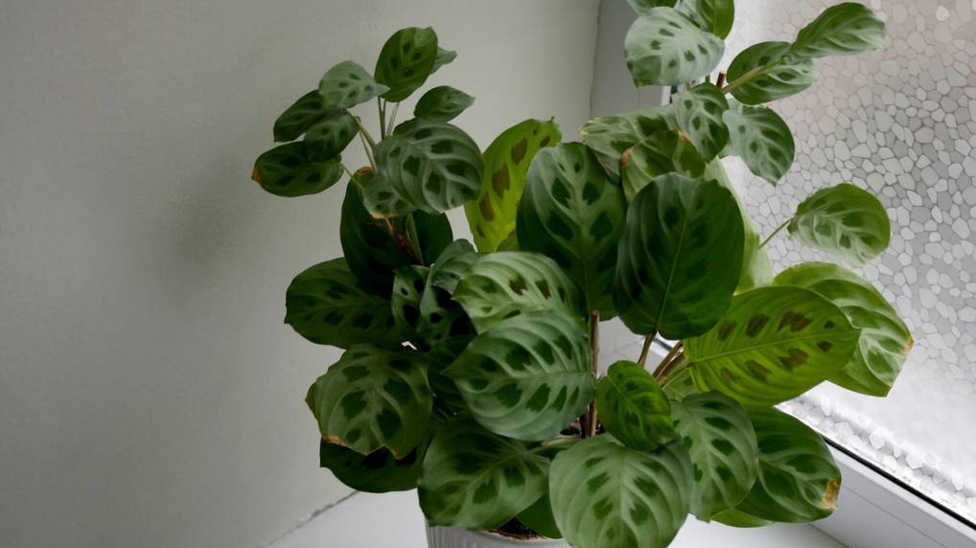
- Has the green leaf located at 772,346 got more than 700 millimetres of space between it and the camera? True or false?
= true
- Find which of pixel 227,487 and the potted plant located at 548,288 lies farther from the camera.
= pixel 227,487
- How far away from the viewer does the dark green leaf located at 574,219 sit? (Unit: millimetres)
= 1021
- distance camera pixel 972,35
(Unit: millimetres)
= 1191
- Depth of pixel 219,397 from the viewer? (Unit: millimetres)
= 1197
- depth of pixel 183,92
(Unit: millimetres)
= 1080
